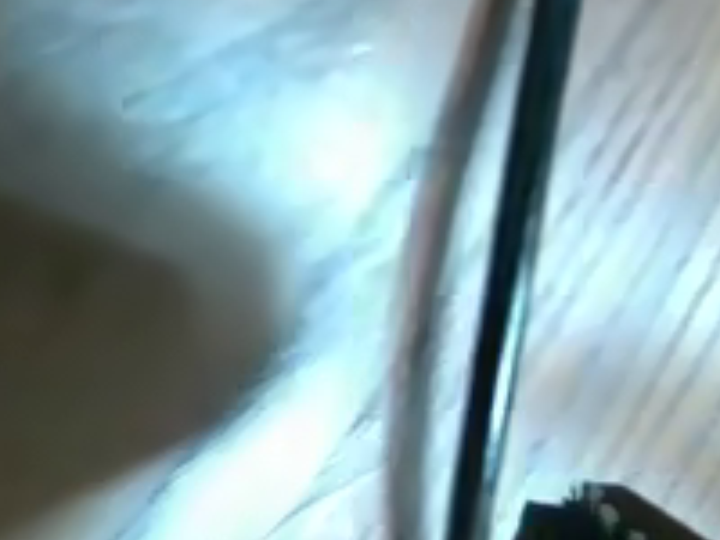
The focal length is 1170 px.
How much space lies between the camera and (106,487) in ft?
0.36

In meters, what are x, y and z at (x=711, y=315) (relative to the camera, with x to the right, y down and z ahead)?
(0.041, 0.005, 0.151)

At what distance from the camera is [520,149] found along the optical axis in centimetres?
12.7

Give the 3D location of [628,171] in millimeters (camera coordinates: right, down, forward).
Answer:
(29, -11, 136)

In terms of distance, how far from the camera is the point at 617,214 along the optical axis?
137mm

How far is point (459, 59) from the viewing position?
0.12 metres

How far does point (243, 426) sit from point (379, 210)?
0.03 meters

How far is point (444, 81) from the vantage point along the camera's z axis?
11.8cm

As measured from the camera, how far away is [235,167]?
0.11 m

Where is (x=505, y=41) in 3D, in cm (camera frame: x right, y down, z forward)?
(1.4, -2.3, 12.1)

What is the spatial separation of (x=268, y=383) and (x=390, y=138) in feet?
0.09

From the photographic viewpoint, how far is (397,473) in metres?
0.13

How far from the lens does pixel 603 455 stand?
0.485ft

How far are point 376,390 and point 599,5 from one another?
0.05 m

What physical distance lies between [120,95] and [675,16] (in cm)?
6.5

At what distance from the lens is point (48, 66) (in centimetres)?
9.4
